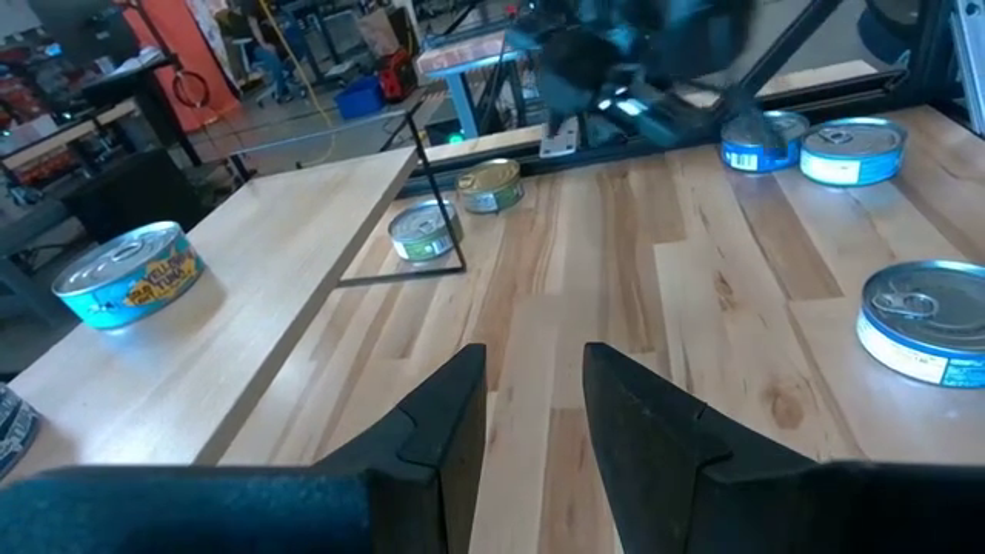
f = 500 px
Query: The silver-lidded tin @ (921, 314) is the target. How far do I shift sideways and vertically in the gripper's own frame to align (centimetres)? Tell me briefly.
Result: Move 25.3 centimeters right and 6.9 centimeters down.
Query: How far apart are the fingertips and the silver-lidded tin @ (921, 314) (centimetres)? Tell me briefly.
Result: Approximately 32.1 centimeters.
